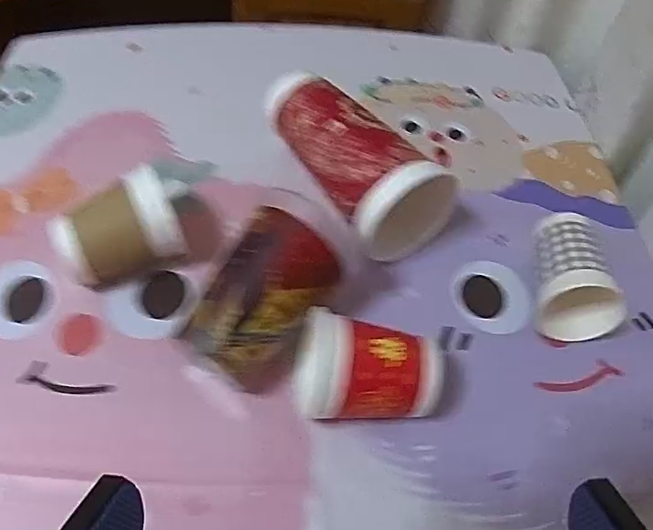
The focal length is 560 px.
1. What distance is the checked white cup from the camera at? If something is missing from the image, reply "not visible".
The checked white cup sits about 0.414 m away.
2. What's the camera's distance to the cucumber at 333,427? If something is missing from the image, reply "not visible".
not visible
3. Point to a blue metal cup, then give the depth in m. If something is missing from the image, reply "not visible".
not visible
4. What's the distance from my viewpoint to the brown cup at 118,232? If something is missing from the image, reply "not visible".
About 0.376 m.
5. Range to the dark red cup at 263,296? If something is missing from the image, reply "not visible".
It's 0.344 m away.
